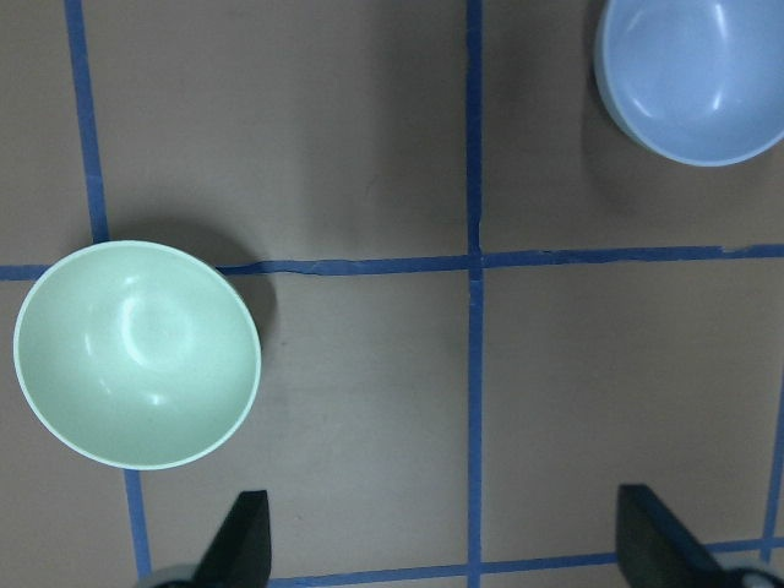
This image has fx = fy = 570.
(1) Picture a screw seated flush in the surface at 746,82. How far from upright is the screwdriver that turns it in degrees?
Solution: 48
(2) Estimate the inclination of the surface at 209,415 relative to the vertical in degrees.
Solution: 33
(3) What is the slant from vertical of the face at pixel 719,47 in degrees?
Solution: 74
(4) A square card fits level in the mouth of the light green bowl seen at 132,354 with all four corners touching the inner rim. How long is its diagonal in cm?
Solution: 13
